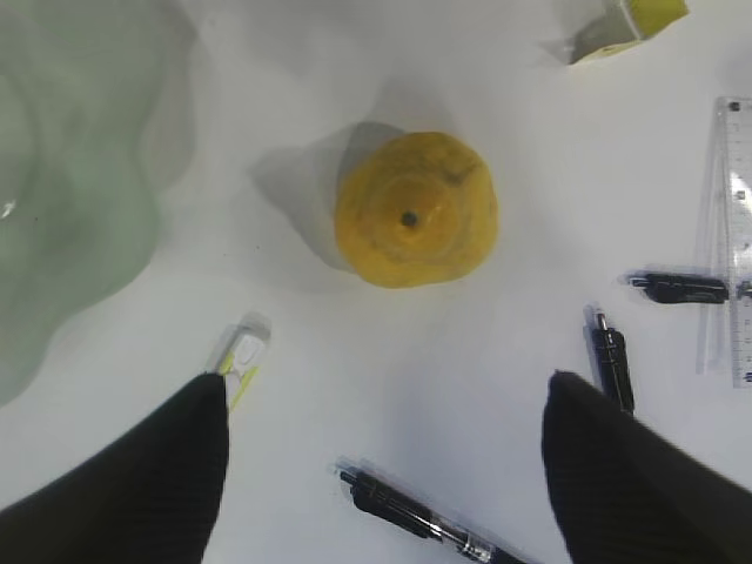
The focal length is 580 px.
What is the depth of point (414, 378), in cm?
29.4
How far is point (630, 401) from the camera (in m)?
0.310
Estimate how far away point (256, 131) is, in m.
0.271
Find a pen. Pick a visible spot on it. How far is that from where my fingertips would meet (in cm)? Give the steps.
Where the fingertips would meet: pixel (387, 415), depth ≈ 12.0 cm
Pen: pixel (609, 343), depth ≈ 30.4 cm
Ahead = object depth - fingertip depth = 30.4 - 12.0 = 18.4 cm
Right of the fingertips ≈ 11.9 cm
Down from the fingertips ≈ 1.0 cm
Total distance = sqrt(ahead^2 + right^2 + down^2) = sqrt(18.4^2 + 11.9^2 + 1.0^2) = 21.9 cm
